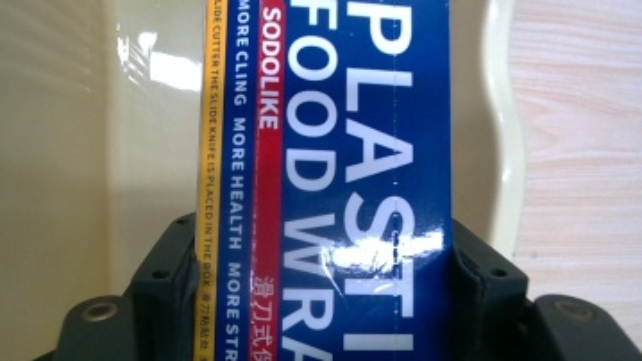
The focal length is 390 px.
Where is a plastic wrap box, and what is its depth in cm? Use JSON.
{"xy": [331, 179], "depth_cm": 8.3}
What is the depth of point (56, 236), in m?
0.164
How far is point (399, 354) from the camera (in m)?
0.080
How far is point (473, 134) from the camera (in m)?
0.119
